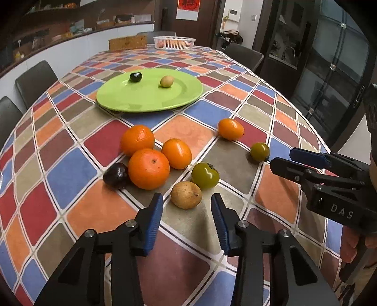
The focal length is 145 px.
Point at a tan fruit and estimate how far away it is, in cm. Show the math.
Position in the image: (186, 194)
Edges: (174, 185), (197, 204)
Size in pixels = √((197 - 174)² + (204 - 185)²) = 30 px
Physical size ≈ 2.7 cm
Distance = focal length × physical size / size in pixels = 145 × 2.7 / 30 = 13.1 cm
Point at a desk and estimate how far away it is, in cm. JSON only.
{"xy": [78, 169], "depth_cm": 14.4}
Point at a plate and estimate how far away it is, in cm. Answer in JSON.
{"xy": [150, 101], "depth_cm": 24.1}
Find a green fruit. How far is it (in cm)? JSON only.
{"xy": [205, 175], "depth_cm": 13.7}
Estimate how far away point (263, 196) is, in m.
0.152
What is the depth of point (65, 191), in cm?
12.3
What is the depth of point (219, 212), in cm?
9.1
